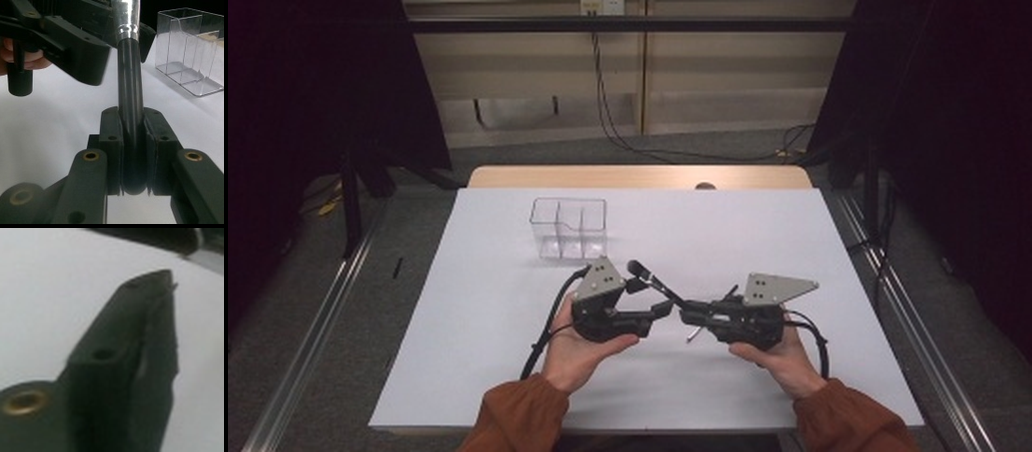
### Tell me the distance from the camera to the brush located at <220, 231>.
approx. 6.4 cm

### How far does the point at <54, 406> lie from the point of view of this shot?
approx. 7.5 cm

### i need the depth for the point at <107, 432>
approx. 7.7 cm

